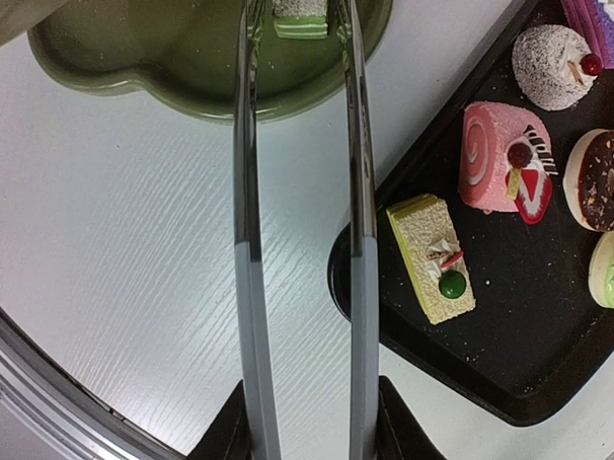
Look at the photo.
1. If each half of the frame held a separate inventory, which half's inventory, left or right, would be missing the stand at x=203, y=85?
right
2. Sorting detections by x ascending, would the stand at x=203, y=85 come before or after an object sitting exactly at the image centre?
before
